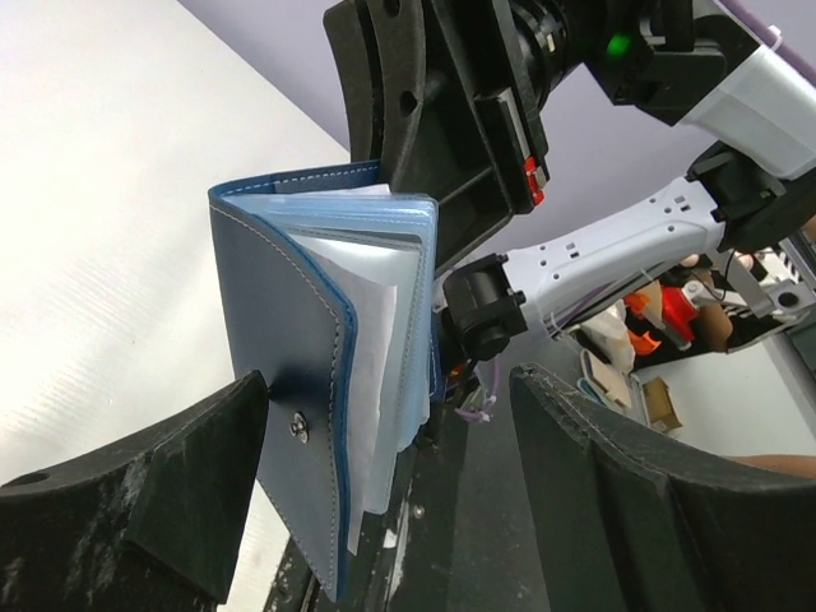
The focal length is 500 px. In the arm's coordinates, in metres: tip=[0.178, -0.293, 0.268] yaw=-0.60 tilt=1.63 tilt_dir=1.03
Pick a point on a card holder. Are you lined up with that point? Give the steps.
Card holder: pixel (344, 432)
Going straight down, the gripper lands at: (126, 579)
Error right in the image ≈ -0.014 m (measured parallel to the ground, though from here the point appears right of the landing spot)
Error up in the image ≈ -0.025 m (measured parallel to the ground, though from here the point appears above the landing spot)
Image right, in the arm's axes = (cos(yaw), sin(yaw)) = (cos(-0.60), sin(-0.60)) = (0.825, -0.565)
Image up, in the arm's axes = (-sin(yaw), cos(yaw)) = (0.565, 0.825)
Move = error right × image right + error up × image up = -0.014 × (0.825, -0.565) + (-0.025) × (0.565, 0.825) = (-0.026, -0.013) m
Goal = tip + move = (0.178, -0.293) + (-0.026, -0.013) = (0.152, -0.306) m
Distance to move = √((-0.026)² + (-0.013)²) = 0.029 m
Lined up (within 0.02 m)? 0.029 ≥ 0.02, so no
